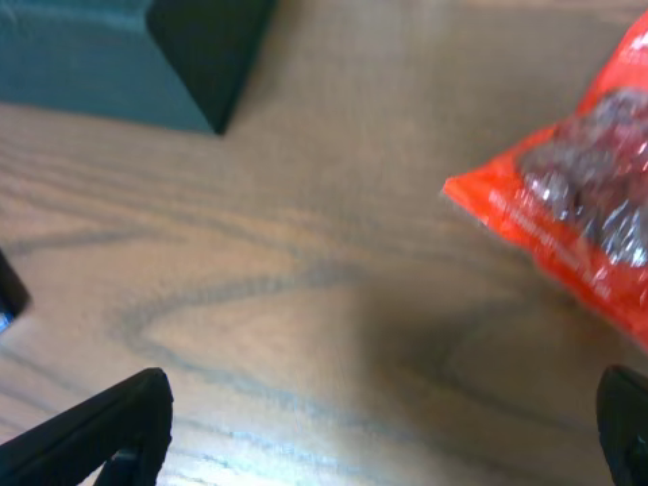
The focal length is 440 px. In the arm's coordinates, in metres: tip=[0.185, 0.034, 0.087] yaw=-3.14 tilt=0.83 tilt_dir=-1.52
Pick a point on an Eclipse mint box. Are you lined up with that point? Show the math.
Eclipse mint box: pixel (142, 61)
Where the gripper would land if it went straight down: (388, 413)
Gap right in the picture ≈ -0.104 m
Gap up in the picture ≈ 0.138 m
Picture right, in the arm's axes = (cos(yaw), sin(yaw)) = (cos(-3.14), sin(-3.14)) = (-1.000, -0.002)
Picture up, in the arm's axes = (-sin(yaw), cos(yaw)) = (0.002, -1.000)
Move = gap right · picture right + gap up · picture up = -0.104 · (-1.000, -0.002) + 0.138 · (0.002, -1.000) = (0.104, -0.138) m
New position = tip + move = (0.185, 0.034) + (0.104, -0.138) = (0.289, -0.104) m
Length of the move = √(0.104² + (-0.138)²) = 0.173 m
Lined up (within 0.02 m)? 0.173 ≥ 0.02, so no
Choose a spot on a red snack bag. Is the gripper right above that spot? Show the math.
Red snack bag: pixel (631, 182)
Where the gripper would land if it went straight down: (388, 413)
Gap right in the picture ≈ 0.104 m
Gap up in the picture ≈ 0.092 m
Picture right, in the arm's axes = (cos(yaw), sin(yaw)) = (cos(-3.14), sin(-3.14)) = (-1.000, -0.002)
Picture up, in the arm's axes = (-sin(yaw), cos(yaw)) = (0.002, -1.000)
Move = gap right · picture right + gap up · picture up = 0.104 · (-1.000, -0.002) + 0.092 · (0.002, -1.000) = (-0.104, -0.092) m
New position = tip + move = (0.185, 0.034) + (-0.104, -0.092) = (0.081, -0.058) m
Length of the move = √((-0.104)² + (-0.092)²) = 0.139 m
Lined up (within 0.02 m)? 0.139 ≥ 0.02, so no
